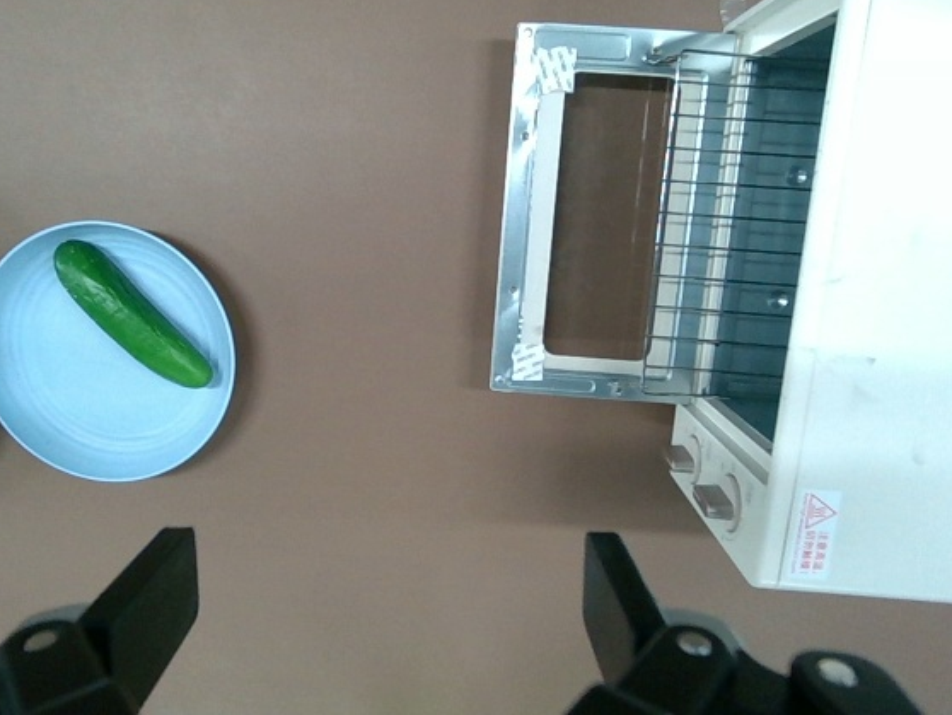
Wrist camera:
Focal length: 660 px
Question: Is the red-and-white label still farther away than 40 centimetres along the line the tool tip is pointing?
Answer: No.

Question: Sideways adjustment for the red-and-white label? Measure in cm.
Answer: right 22.1

